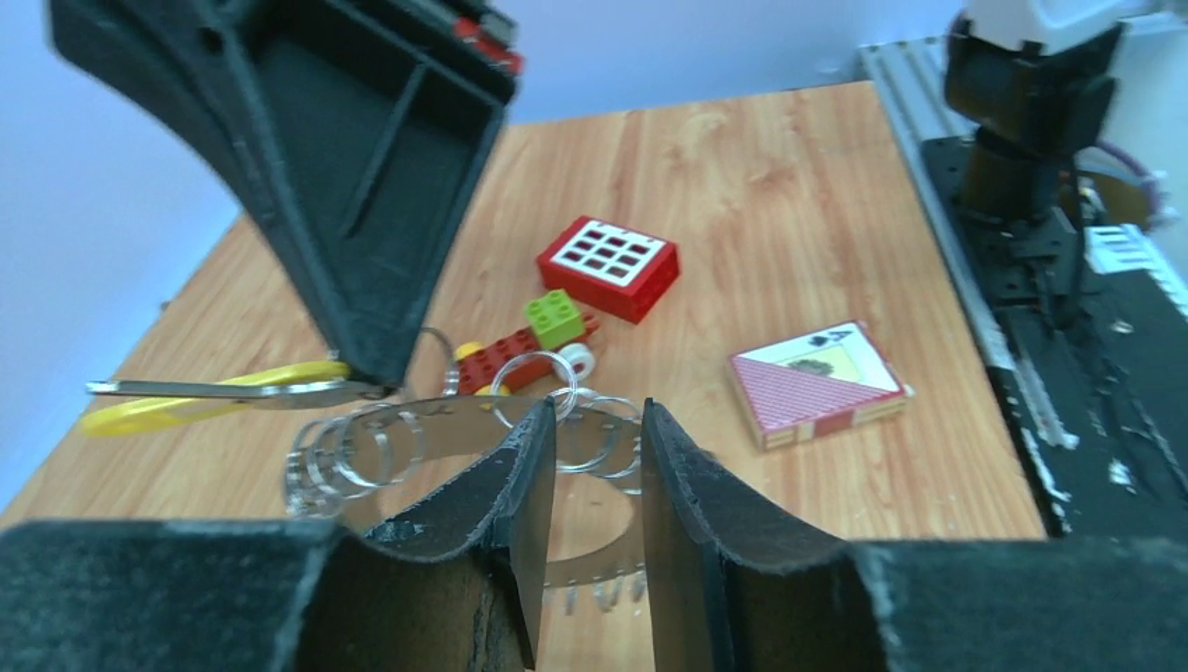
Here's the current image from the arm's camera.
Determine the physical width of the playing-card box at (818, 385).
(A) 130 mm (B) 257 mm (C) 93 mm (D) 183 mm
C
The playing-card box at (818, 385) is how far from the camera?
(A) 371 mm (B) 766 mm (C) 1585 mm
A
